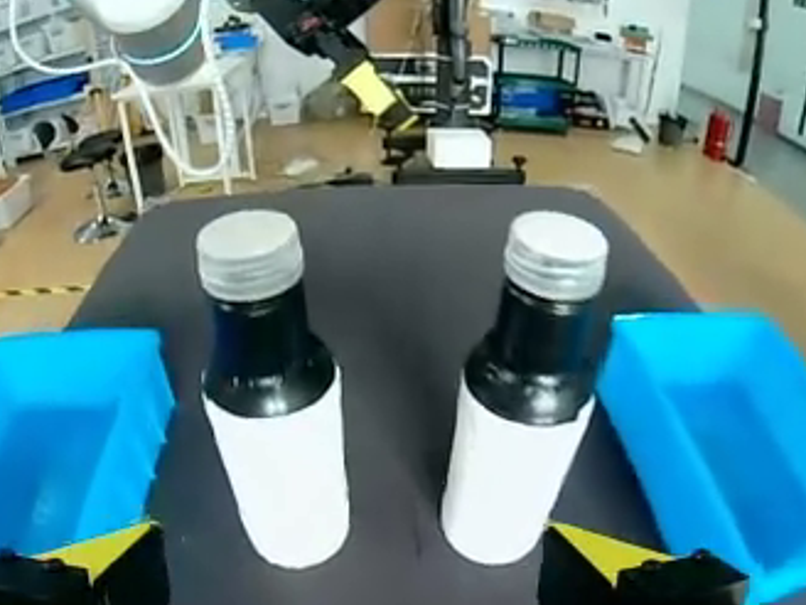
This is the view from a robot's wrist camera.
- the bottle at column 529, row 384 breadth: 6.0 centimeters
- dist the bottle at column 529, row 384 to the grey cap at column 249, row 249: 12.4 centimeters
- the bottle at column 529, row 384 depth: 21.0 centimeters
